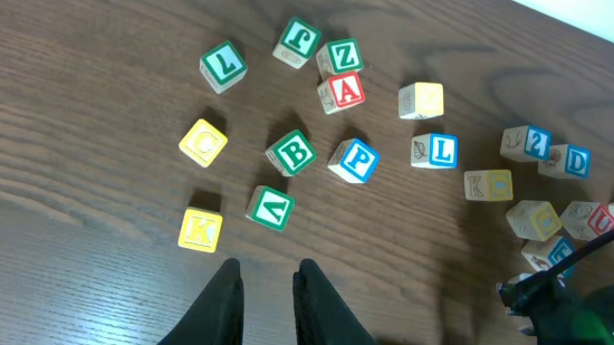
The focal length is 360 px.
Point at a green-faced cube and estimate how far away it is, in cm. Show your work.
Location: (222, 65)
Edge pixels: (210, 50), (235, 83)
Apparent size = √((235 − 210)² + (83 − 50)²) = 41 px
Physical size ≈ 3.4 cm
Depth = focal length × physical size ÷ apparent size = 360 × 3.4 ÷ 41 = 29.9 cm
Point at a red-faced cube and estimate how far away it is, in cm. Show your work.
Location: (342, 93)
Edge pixels: (321, 98), (361, 85)
Apparent size = √((361 − 321)² + (98 − 85)²) = 42 px
Physical size ≈ 3.8 cm
Depth = focal length × physical size ÷ apparent size = 360 × 3.8 ÷ 42 = 32.6 cm
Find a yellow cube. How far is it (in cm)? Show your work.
Location: (202, 143)
Edge pixels: (192, 157), (214, 128)
Apparent size = √((214 − 192)² + (157 − 128)²) = 36 px
Physical size ≈ 3.0 cm
Depth = focal length × physical size ÷ apparent size = 360 × 3.0 ÷ 36 = 30.0 cm
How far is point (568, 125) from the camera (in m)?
0.413
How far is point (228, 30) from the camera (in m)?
0.340
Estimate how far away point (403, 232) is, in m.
0.359
